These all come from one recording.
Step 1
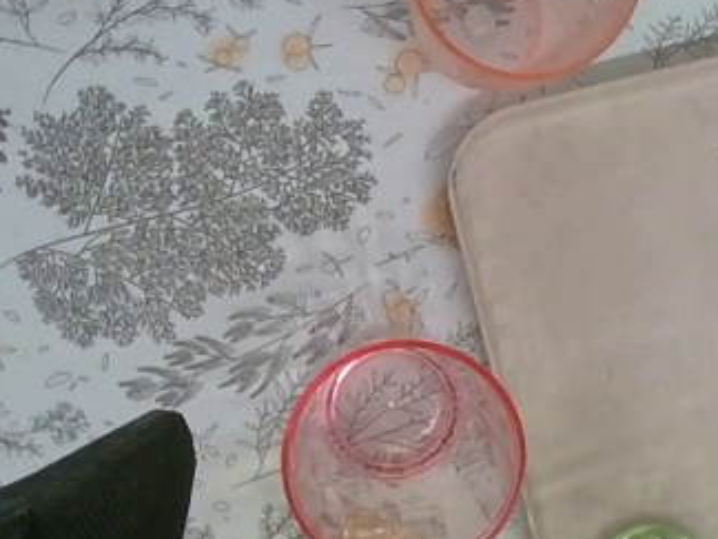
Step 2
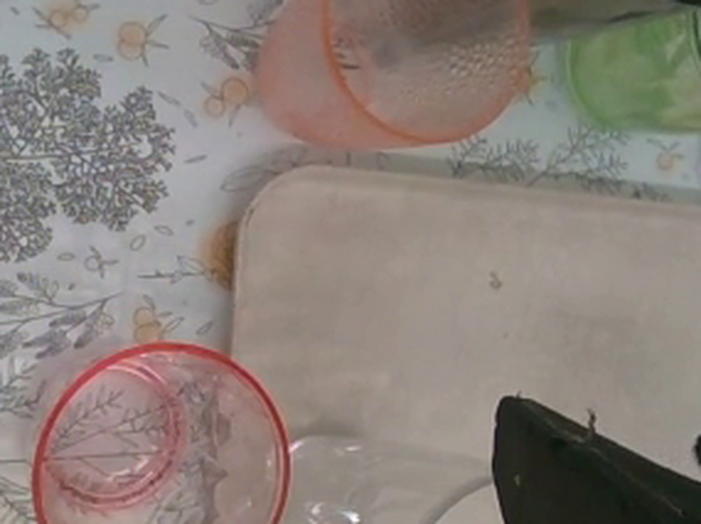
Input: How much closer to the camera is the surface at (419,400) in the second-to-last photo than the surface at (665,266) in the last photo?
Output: 113 mm.
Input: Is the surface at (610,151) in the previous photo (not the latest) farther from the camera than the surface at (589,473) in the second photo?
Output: Yes.
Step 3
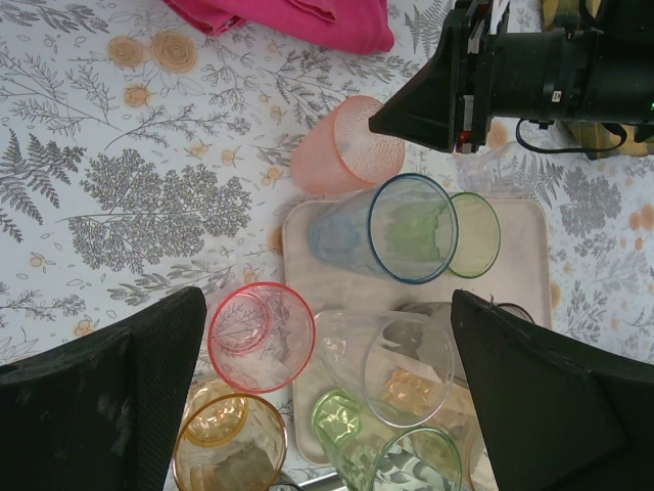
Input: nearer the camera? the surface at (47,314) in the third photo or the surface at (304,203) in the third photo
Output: The surface at (47,314) in the third photo.
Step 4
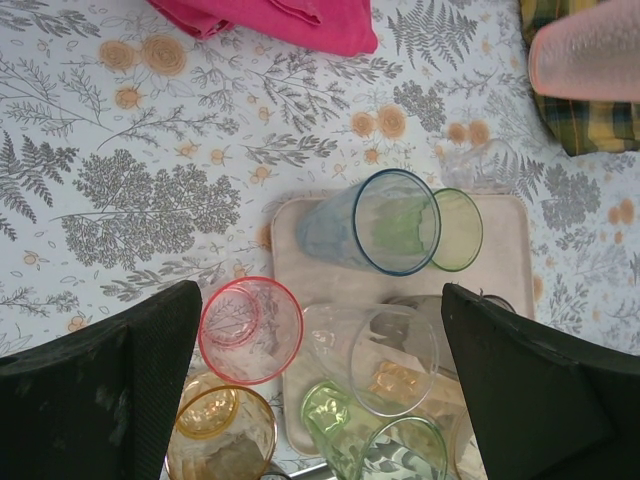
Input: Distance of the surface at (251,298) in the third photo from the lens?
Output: Approx. 385 mm.
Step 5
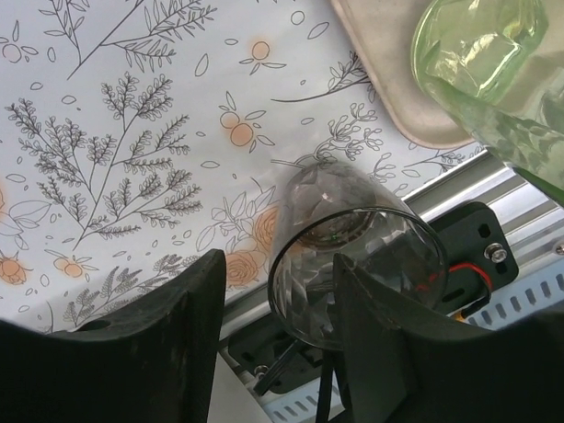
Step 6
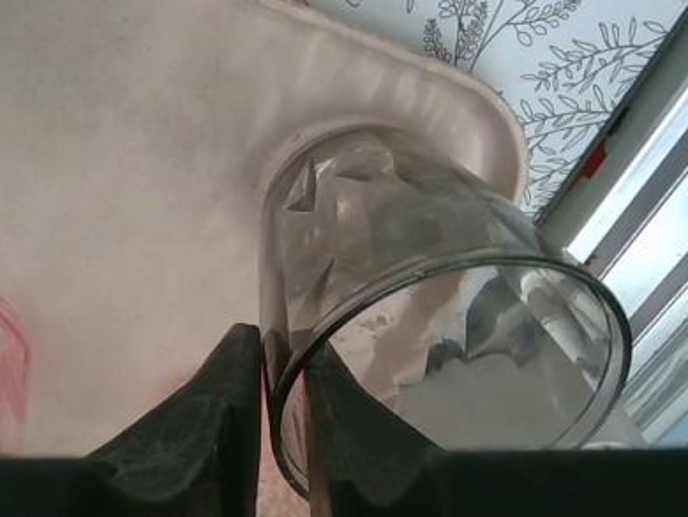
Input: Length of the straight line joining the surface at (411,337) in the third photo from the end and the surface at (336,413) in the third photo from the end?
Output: Approx. 103 mm.
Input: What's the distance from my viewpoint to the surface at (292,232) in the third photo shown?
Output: Approx. 406 mm.
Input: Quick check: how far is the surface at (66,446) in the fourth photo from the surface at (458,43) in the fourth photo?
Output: Approx. 603 mm.
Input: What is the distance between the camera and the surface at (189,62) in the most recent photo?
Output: Approx. 172 mm.
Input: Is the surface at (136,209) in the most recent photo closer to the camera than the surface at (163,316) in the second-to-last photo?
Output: No.
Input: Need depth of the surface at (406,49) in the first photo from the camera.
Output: Approx. 375 mm.
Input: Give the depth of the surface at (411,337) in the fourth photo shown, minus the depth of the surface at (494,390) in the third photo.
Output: 205 mm.
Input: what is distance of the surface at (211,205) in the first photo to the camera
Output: Approx. 377 mm.
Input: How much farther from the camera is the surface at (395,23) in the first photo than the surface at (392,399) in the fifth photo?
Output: 305 mm.
